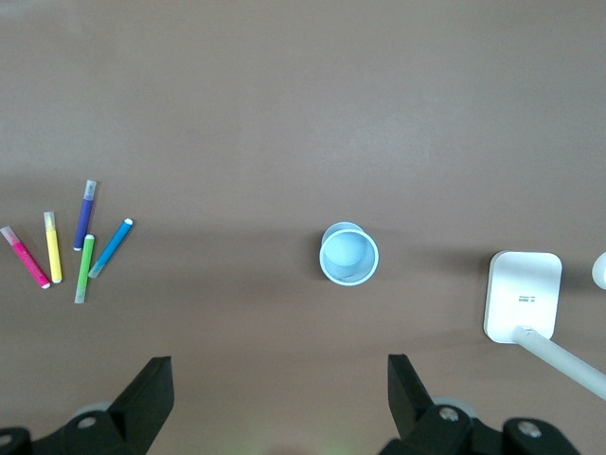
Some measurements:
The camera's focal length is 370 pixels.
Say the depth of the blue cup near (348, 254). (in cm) I'd say 64.5 cm.
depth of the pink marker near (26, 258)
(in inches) That's 26.3 in.
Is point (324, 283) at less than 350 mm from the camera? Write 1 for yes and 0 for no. 0
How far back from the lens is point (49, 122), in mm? Roughly 647 mm from the viewpoint.
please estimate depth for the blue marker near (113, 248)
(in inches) About 26.1 in.
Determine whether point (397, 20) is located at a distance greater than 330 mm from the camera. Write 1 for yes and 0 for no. 1
